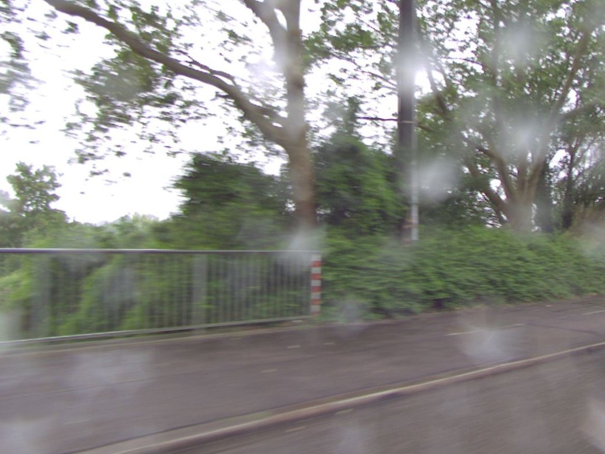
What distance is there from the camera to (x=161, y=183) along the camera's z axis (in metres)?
11.1

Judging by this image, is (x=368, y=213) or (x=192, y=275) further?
(x=368, y=213)

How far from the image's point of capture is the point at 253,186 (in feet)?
36.8

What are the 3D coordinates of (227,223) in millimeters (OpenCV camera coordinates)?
(-1202, -50, 9217)

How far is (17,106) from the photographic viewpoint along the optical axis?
1312 cm

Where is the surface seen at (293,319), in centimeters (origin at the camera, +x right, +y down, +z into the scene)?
(-14, 151, 958)

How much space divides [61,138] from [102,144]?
1.02 meters

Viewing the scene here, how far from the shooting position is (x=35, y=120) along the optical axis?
13.2 m

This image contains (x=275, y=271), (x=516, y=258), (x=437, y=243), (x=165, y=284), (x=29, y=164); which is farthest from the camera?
(x=29, y=164)

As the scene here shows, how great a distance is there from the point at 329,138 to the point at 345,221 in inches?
75.8

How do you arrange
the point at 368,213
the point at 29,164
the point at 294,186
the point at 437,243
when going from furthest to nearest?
1. the point at 29,164
2. the point at 437,243
3. the point at 294,186
4. the point at 368,213

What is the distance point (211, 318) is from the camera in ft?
28.9

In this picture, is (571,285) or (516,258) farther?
(571,285)

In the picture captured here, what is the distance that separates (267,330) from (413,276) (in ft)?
11.6

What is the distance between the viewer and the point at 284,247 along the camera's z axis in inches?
379

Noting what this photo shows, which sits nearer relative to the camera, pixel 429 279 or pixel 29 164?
pixel 429 279

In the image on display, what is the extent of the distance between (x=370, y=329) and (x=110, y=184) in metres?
8.57

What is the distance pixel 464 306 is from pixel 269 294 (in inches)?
183

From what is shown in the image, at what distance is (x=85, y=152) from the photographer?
16.0 metres

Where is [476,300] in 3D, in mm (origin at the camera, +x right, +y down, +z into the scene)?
(3959, 1600, 12568)

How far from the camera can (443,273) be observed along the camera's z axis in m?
11.4

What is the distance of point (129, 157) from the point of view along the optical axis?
49.4 feet

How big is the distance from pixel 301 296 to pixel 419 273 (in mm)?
2521
